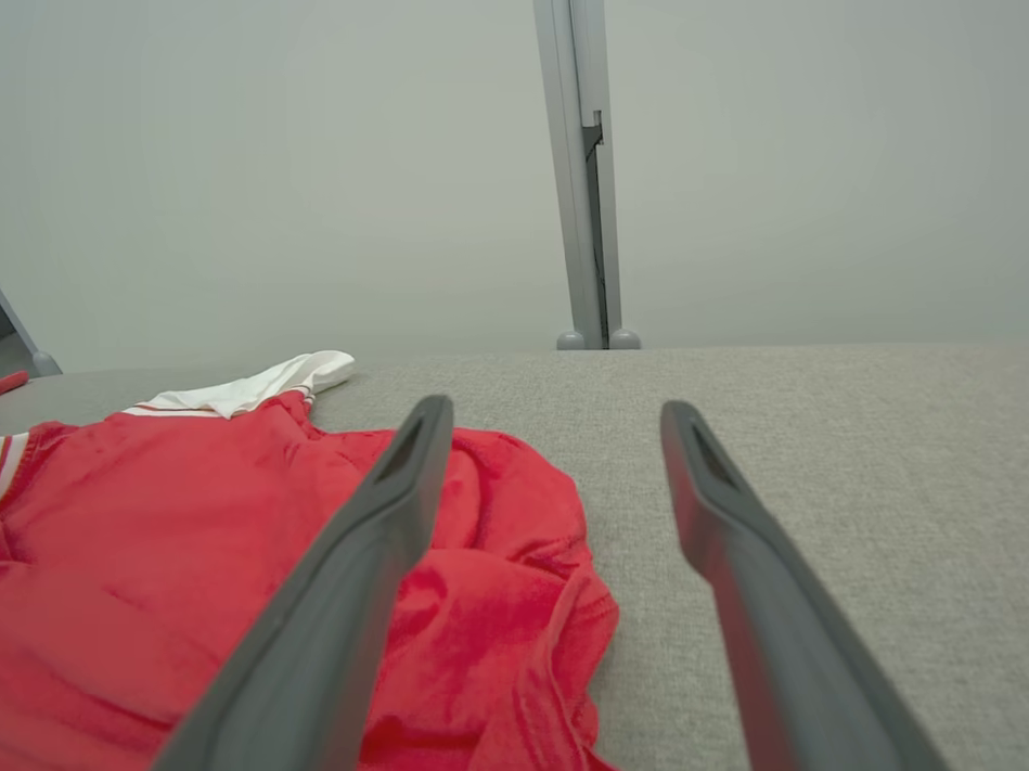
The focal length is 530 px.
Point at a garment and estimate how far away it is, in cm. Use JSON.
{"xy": [80, 587], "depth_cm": 21.3}
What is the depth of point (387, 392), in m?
0.37
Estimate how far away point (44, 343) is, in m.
0.90
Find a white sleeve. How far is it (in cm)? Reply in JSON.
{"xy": [311, 372], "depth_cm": 37.2}
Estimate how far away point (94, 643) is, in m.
0.18
